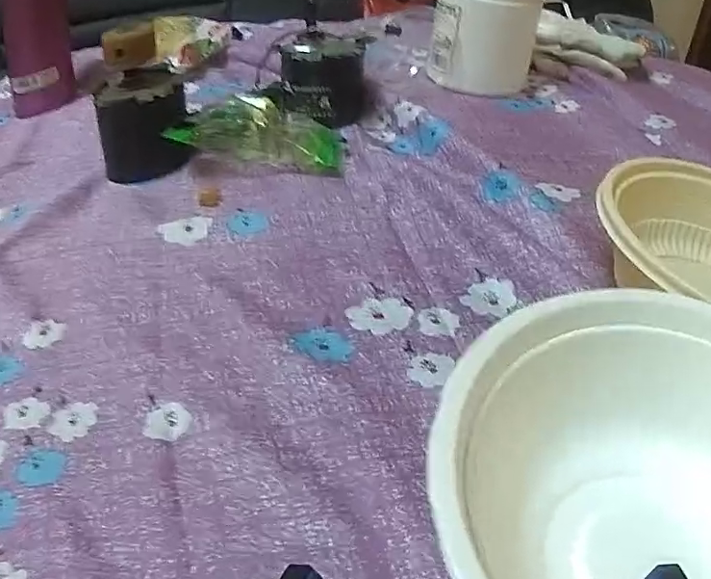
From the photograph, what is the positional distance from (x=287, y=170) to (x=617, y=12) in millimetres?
1387

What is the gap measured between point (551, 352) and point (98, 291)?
205 millimetres

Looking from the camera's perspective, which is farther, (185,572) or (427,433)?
(427,433)

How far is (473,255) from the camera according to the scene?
10.96 inches

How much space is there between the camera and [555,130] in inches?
16.38

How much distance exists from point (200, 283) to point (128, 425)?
81mm

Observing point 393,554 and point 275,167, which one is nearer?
point 393,554

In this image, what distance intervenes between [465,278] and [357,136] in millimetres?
156

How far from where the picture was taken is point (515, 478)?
0.15 m

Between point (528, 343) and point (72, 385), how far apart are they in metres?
0.17

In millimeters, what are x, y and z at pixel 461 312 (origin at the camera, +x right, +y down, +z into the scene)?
(45, 10, 252)

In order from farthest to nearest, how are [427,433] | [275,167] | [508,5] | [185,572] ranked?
[508,5] → [275,167] → [427,433] → [185,572]

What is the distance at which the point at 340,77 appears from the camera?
1.257ft

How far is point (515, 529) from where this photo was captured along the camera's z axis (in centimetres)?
14.8

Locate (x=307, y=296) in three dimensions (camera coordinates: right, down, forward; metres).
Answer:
(-0.021, 0.003, 0.259)

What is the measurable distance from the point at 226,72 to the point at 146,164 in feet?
0.62

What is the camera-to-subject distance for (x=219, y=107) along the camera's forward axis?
360 millimetres

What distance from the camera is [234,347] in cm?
23.5

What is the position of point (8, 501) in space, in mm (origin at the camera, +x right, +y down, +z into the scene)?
(-129, 65, 177)

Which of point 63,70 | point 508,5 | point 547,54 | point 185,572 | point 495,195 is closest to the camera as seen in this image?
point 185,572

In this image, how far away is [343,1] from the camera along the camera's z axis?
4.215 feet

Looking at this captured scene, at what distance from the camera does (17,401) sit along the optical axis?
213 mm

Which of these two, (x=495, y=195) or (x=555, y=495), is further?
(x=495, y=195)
